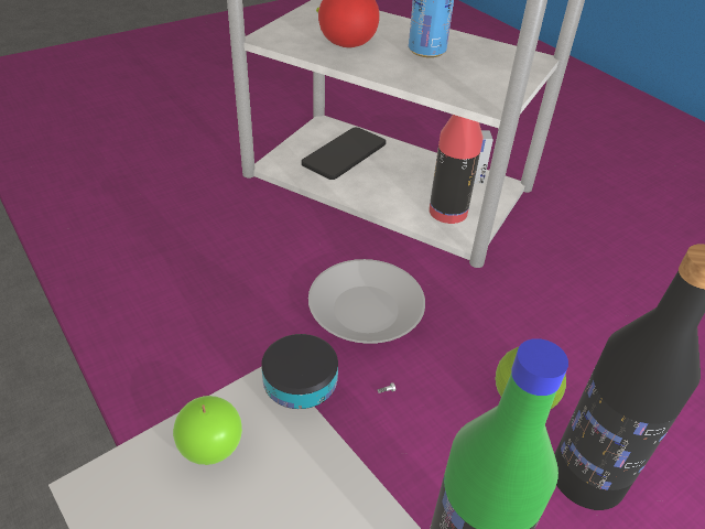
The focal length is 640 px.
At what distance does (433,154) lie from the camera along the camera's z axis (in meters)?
1.08

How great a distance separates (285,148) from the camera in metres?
1.07

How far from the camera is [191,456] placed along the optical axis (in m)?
0.62

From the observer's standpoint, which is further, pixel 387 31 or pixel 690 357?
pixel 387 31

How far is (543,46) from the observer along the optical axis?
4.743 feet

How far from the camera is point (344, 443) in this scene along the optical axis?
674mm

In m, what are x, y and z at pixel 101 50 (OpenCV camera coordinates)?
(-0.525, -0.449, 1.343)

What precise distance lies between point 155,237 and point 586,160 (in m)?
0.72

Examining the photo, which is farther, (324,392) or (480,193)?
(480,193)

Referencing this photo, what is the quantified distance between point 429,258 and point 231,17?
420mm

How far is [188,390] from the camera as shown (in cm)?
71.9

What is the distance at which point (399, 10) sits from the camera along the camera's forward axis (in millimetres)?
1570

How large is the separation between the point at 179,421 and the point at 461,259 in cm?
45.3

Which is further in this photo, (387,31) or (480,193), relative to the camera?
(480,193)

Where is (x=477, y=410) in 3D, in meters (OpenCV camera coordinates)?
(0.139, 0.163, 0.715)

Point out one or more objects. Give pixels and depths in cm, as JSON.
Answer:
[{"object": "can", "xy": [300, 370], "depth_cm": 69.9}, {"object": "plate", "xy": [366, 301], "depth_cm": 82.7}, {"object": "phone", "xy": [343, 153], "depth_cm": 105.3}, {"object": "bottle", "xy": [455, 170], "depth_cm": 87.9}]

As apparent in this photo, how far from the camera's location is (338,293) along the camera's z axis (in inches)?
32.83

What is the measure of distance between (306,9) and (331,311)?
1.573 feet
